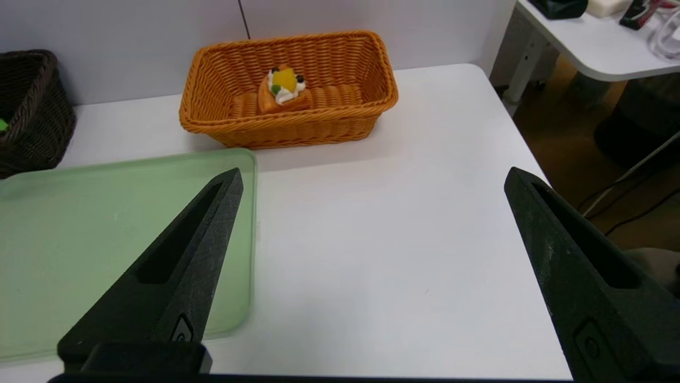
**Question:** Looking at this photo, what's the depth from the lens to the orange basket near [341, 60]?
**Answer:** About 57.4 cm

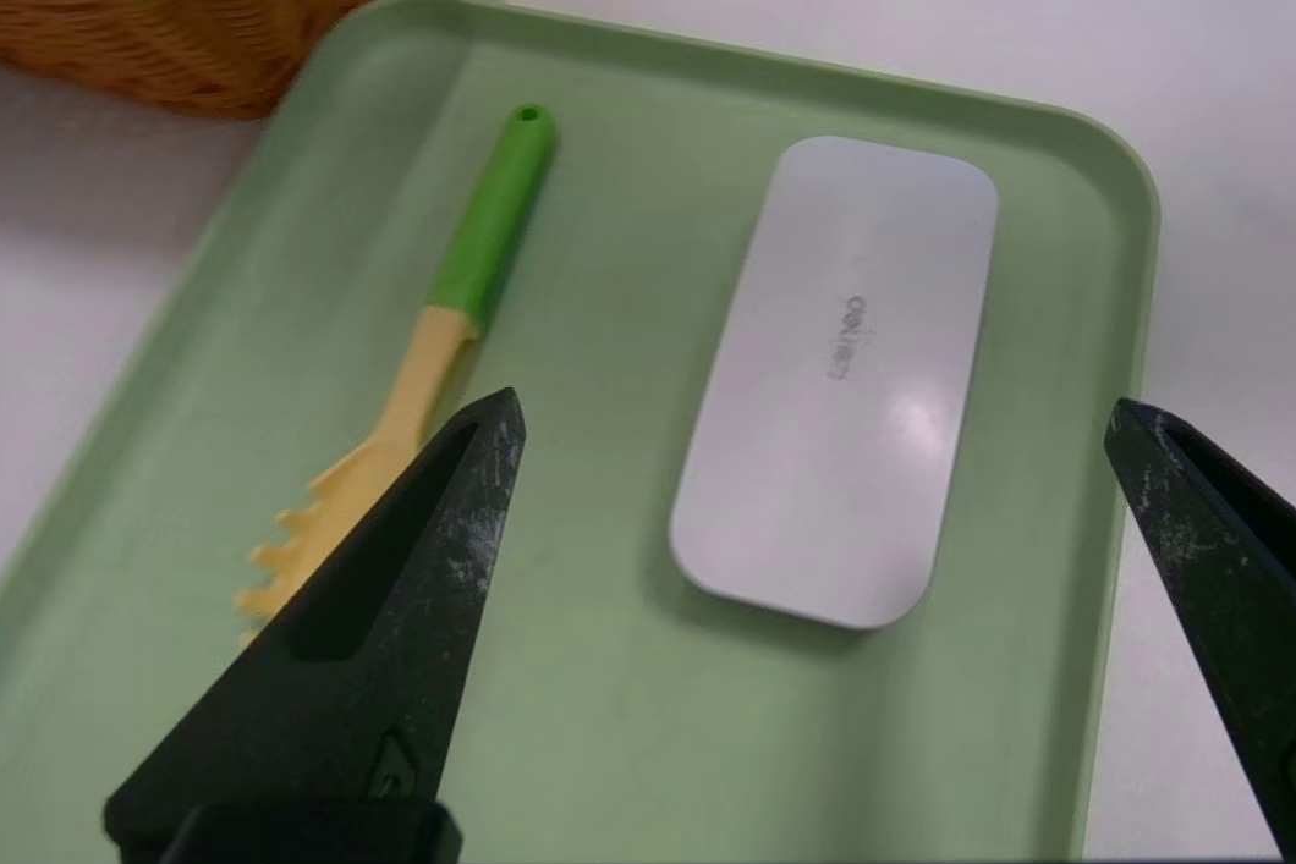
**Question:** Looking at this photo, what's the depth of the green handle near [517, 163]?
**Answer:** About 23.4 cm

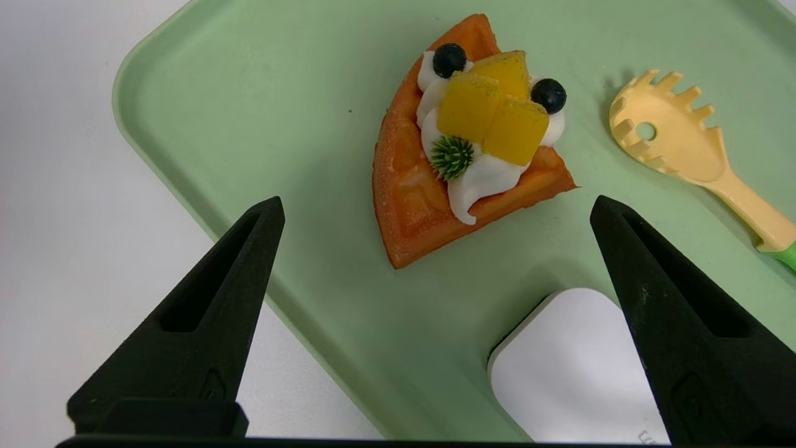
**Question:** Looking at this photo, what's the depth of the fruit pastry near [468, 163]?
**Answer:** About 14.4 cm

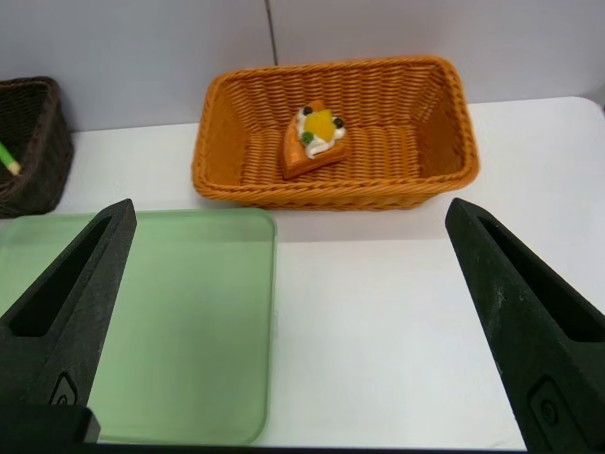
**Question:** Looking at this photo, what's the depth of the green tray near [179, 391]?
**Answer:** About 41.6 cm

